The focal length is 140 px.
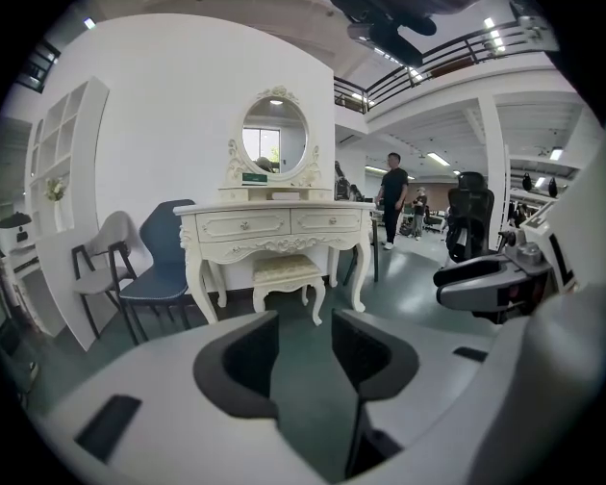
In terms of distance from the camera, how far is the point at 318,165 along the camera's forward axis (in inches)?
37.21

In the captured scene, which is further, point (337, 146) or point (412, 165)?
point (412, 165)

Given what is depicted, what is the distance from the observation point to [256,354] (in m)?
0.068

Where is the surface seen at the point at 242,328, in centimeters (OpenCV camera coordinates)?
(-3.2, 4.6, 6.7)

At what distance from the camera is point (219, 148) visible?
27.78 inches

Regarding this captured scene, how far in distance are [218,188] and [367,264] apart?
3.119ft

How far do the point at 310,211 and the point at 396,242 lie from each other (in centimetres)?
299.5

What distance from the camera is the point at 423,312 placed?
853 millimetres

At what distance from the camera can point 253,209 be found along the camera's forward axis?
55.0cm

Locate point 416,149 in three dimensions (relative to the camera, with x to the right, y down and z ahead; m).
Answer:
(3.062, -2.517, 2.898)

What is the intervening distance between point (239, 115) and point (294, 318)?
1.347m

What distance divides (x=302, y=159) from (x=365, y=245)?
68.9 cm

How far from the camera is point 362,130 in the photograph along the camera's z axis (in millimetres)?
2282

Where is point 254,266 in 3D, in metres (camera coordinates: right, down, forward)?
(-0.261, 0.127, 0.749)

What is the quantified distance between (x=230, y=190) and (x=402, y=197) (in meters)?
2.507

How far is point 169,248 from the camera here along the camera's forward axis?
0.703 metres

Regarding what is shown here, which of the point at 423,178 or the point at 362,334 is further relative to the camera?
the point at 423,178

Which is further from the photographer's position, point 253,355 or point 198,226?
point 198,226

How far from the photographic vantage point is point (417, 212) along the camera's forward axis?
358.4 cm

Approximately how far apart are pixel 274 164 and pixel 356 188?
2.731 m

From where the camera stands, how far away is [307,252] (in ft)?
3.805

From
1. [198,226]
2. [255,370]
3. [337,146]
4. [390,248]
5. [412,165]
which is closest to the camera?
[255,370]

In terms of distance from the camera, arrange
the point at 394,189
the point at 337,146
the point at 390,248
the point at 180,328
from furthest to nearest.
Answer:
the point at 337,146, the point at 390,248, the point at 394,189, the point at 180,328
